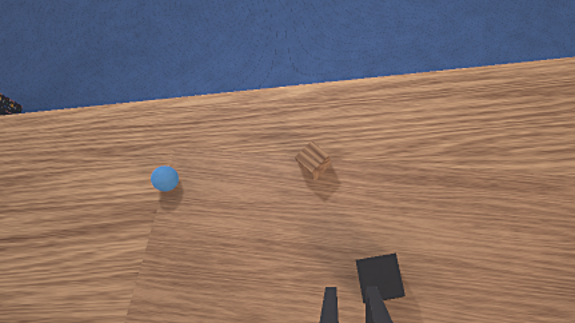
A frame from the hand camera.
- Tell me the distance from the camera to the block seen at <312, 160>. I need it in cm. No need to be exact. Write numbers in words.
- forty-two centimetres
- remaining gripper advance to the cube seen at <380, 276>? I need it in cm. No need to be exact. Write numbers in words.
- nineteen centimetres
- fingers -> the ball: lateral, vertical, depth? I need it in cm. No need to be exact. Write numbers in words.
- twenty centimetres to the left, zero centimetres up and twenty-eight centimetres forward
